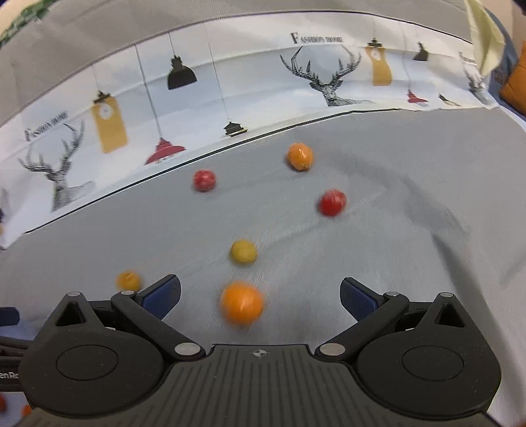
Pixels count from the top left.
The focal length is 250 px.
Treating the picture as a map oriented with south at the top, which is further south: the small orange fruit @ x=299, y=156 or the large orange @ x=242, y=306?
The small orange fruit.
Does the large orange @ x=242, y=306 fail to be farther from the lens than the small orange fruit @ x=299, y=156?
Yes.
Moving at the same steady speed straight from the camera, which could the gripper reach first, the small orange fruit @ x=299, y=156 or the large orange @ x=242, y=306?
The large orange.
